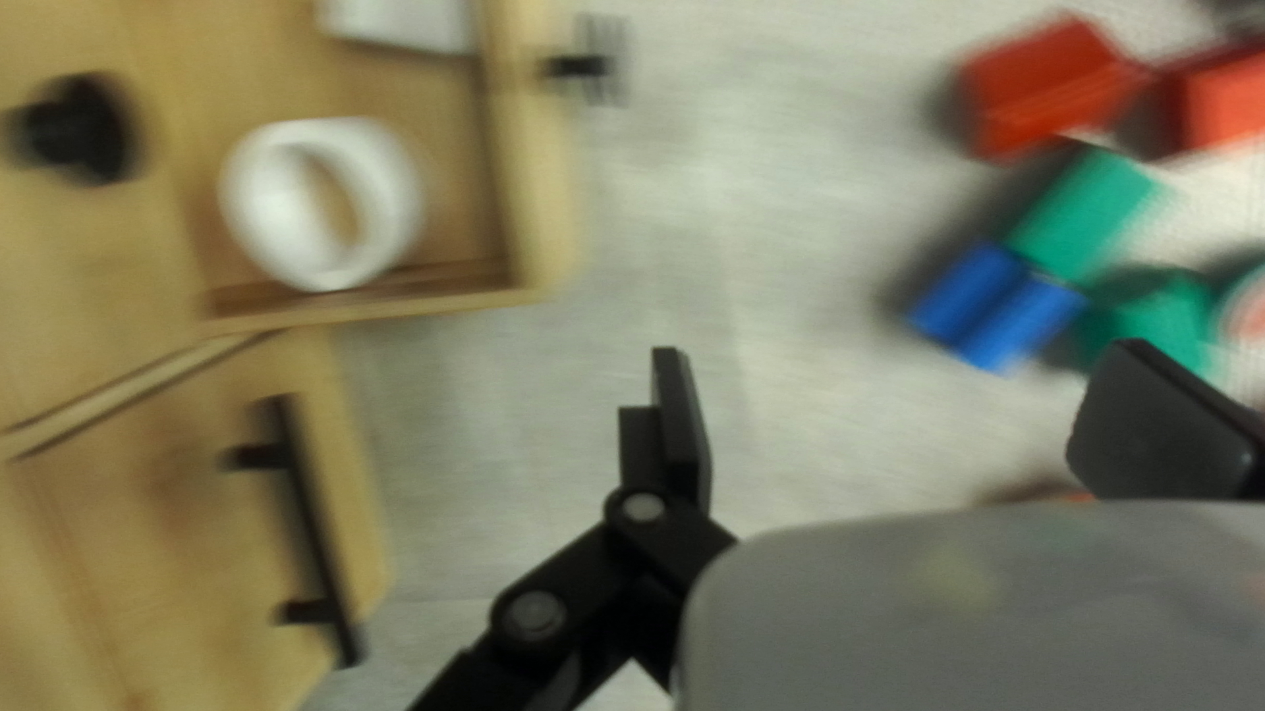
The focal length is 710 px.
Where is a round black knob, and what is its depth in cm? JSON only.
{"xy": [78, 129], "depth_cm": 19.2}
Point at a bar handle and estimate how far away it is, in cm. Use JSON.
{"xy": [310, 533], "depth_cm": 28.5}
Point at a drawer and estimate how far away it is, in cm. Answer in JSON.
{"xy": [550, 197], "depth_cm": 23.6}
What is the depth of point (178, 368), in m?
0.245
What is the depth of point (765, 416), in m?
0.327
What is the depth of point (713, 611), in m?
0.074
